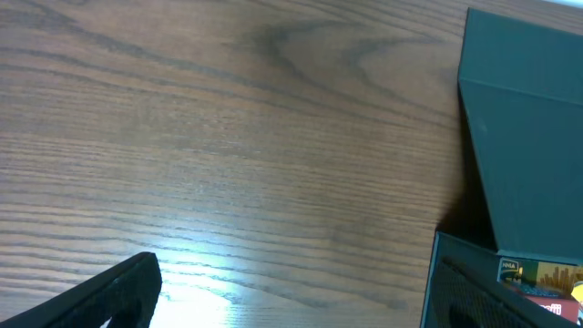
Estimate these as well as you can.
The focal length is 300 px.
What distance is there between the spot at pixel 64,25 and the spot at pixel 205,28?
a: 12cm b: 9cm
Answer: a
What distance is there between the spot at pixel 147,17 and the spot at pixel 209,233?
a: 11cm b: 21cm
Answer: b
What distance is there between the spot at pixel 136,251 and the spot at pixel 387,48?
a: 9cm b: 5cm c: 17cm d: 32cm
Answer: d
